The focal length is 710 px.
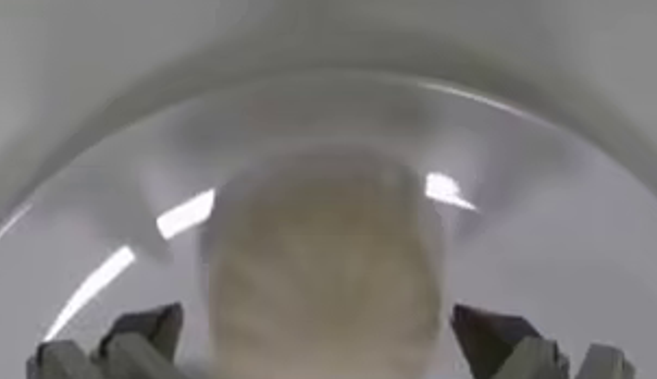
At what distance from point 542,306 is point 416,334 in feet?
0.156

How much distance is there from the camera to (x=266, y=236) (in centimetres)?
24.7

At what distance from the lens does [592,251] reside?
264 mm

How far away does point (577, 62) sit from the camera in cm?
26.6

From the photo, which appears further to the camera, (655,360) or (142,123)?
(655,360)

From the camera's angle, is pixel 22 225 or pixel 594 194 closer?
pixel 22 225

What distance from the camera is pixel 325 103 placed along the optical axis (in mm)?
246

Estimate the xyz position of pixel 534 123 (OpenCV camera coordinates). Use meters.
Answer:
(0.072, -0.024, 0.254)

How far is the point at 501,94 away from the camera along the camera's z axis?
0.859 ft

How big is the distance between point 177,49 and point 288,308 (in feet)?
0.322

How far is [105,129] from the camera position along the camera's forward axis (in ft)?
0.793

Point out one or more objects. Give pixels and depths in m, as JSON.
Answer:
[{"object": "baozi", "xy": [323, 271], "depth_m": 0.251}]

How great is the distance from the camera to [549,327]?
10.42 inches

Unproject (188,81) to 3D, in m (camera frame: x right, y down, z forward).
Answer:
(-0.049, -0.038, 0.245)

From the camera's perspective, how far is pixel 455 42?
25.9cm

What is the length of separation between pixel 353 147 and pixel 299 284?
0.051 metres

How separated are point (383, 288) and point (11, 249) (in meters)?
0.127
